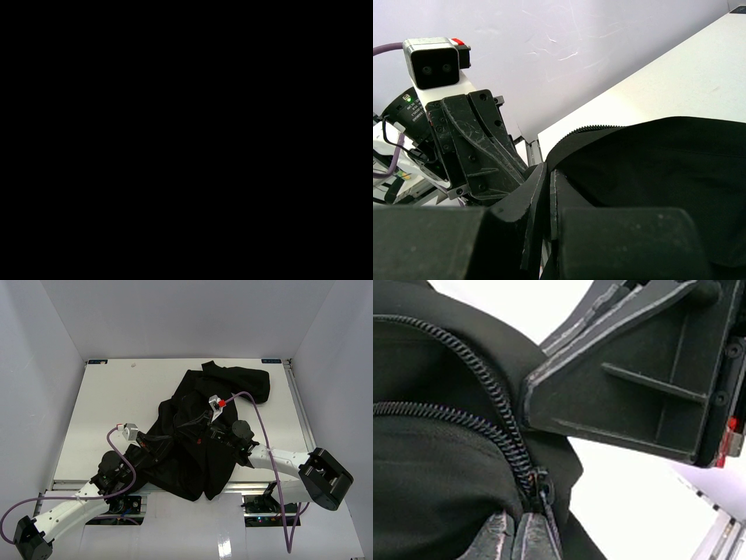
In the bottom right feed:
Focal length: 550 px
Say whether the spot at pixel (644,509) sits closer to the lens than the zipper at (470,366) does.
No.
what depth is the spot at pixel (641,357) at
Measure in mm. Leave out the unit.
188
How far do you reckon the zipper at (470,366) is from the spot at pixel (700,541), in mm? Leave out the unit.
550
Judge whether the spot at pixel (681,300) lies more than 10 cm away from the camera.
Yes.
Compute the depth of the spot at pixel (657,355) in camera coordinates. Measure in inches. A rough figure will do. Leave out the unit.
8
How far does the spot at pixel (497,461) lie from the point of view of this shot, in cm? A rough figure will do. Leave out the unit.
16
